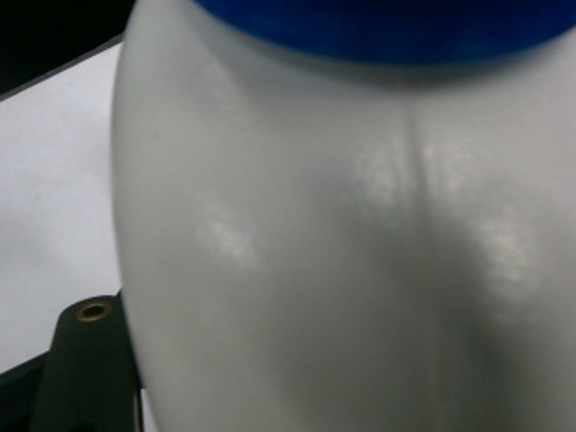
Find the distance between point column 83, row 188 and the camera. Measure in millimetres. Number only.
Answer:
363
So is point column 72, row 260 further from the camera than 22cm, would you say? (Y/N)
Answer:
Y.
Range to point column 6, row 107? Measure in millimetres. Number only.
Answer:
418
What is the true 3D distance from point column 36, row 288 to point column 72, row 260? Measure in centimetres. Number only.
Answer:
3
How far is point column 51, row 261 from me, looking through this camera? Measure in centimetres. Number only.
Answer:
32
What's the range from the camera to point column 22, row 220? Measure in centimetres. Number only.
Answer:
34
